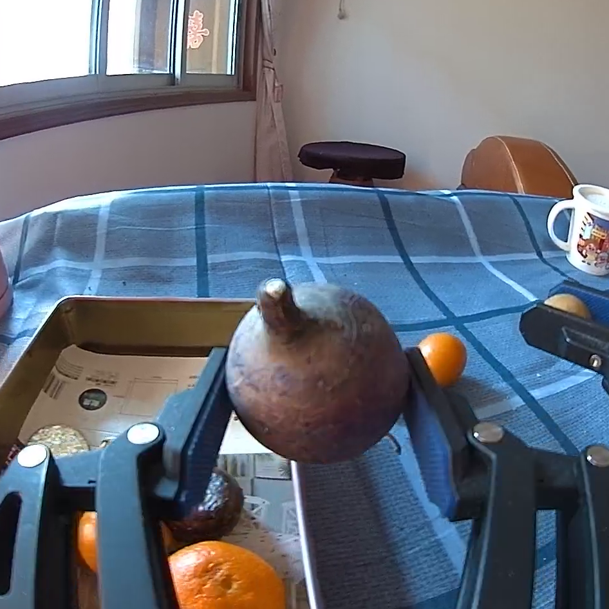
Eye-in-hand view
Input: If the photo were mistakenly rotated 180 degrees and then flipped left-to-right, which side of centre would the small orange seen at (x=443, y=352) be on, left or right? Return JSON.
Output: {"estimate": "right"}
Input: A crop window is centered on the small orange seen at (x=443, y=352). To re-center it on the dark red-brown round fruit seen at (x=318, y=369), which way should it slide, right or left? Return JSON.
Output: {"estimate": "left"}
